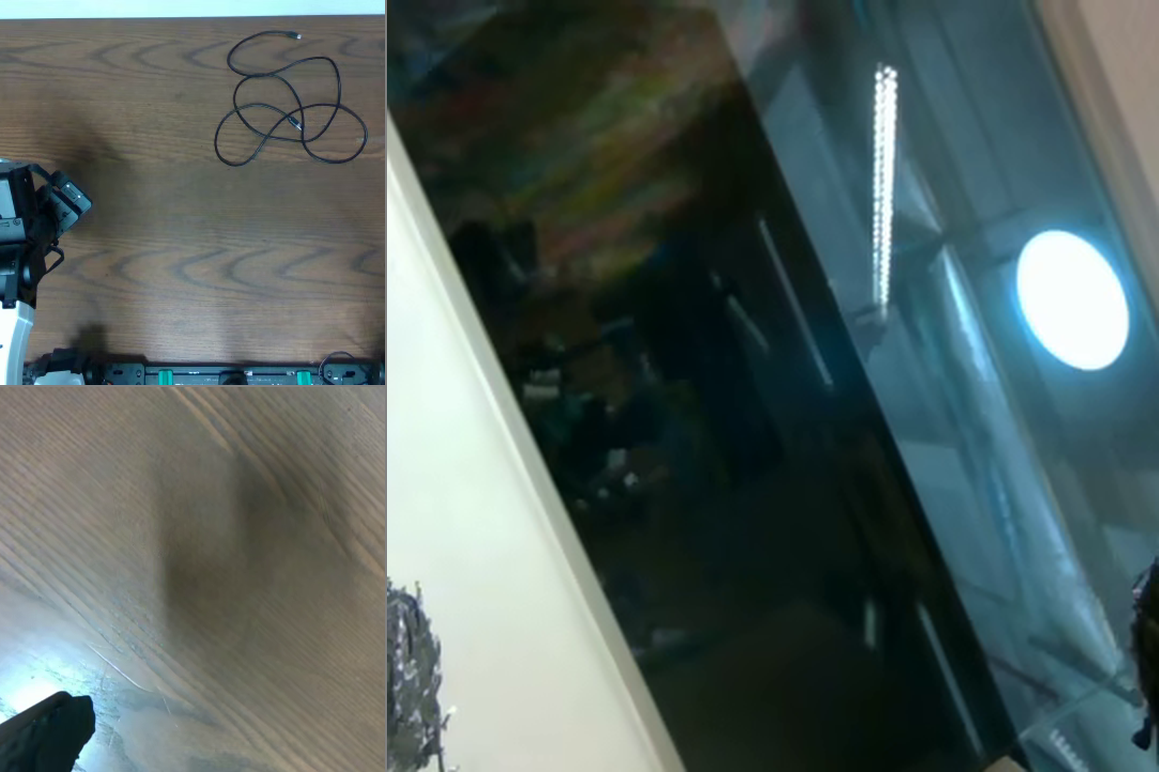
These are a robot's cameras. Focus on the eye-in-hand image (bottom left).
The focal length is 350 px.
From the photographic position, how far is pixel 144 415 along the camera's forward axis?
0.288 metres

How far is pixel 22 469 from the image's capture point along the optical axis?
27.3 cm

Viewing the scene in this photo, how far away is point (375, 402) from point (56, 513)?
1.022 ft

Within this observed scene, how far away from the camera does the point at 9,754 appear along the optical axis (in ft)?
0.237

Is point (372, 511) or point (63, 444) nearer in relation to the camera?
point (63, 444)

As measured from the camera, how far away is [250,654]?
0.280m

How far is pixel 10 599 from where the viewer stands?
26.3 centimetres

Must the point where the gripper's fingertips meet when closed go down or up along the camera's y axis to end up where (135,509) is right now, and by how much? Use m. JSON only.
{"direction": "up", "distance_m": 0.088}

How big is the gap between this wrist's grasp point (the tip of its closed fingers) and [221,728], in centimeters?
19.6

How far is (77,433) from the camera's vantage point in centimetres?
28.0

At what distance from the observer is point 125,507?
279 millimetres

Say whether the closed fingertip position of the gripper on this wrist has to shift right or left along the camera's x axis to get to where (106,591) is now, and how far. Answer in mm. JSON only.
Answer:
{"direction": "left", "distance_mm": 77}

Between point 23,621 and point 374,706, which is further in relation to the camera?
point 374,706

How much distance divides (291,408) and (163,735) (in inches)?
11.73

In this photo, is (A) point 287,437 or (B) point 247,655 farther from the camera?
(A) point 287,437

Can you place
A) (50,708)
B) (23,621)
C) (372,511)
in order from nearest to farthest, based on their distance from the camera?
(50,708)
(23,621)
(372,511)

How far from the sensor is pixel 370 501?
30.8 centimetres

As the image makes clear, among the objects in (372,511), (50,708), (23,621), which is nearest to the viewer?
(50,708)

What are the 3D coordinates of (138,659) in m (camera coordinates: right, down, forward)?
(-0.039, 0.060, 0.269)

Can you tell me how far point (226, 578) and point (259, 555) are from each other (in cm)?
3.5

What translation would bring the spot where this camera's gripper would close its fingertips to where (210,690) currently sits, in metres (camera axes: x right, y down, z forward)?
(0.000, 0.053, 0.179)

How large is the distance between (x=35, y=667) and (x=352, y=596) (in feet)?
0.847

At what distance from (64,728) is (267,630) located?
0.215m

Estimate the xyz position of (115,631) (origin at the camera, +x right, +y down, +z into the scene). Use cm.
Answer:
(-5.5, 3.8, 26.9)

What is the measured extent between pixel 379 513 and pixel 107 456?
0.246 metres

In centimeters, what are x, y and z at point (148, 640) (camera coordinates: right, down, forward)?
(-3.2, 4.6, 27.1)

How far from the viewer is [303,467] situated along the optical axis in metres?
0.302
